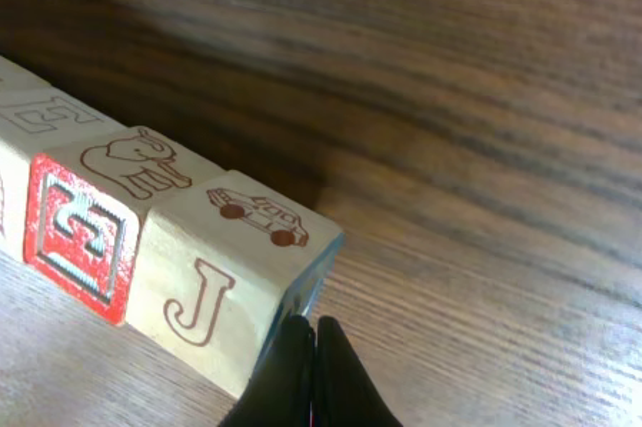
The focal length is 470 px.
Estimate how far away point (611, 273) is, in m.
0.098
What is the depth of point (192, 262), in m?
0.087
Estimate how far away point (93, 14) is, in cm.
12.5
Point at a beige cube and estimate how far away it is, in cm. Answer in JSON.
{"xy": [240, 249], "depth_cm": 8.7}
